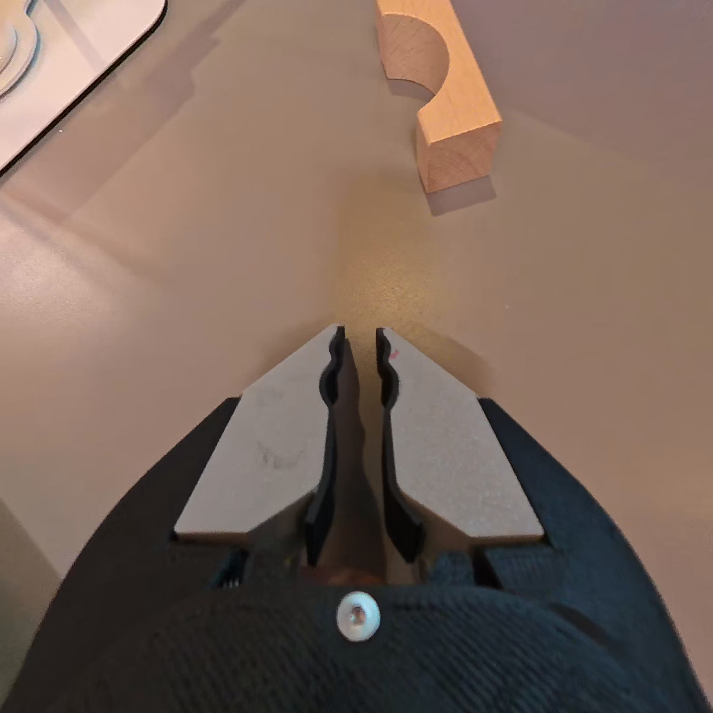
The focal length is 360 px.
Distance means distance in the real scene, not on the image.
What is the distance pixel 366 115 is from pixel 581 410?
172mm

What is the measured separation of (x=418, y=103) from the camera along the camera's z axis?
183 mm

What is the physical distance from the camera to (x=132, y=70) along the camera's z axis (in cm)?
22.6

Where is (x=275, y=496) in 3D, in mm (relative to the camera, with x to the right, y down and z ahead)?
(-16, 27, 70)

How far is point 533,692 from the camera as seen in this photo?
0.139 ft

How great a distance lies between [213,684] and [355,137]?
0.680 feet

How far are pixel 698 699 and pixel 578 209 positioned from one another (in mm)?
162

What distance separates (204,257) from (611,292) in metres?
0.183

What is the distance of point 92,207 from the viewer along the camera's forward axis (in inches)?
7.98

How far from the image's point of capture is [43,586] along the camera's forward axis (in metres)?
0.152

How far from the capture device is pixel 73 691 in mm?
44

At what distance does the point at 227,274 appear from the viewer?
0.582 feet

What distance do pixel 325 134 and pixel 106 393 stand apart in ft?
0.546

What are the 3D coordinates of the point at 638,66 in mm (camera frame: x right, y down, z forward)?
(129, -133, 167)

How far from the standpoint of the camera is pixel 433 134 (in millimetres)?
143

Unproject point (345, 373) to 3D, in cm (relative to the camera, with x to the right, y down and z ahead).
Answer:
(-0.5, 0.7, 15.4)

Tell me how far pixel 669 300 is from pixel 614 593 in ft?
0.428

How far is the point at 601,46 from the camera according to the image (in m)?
0.174
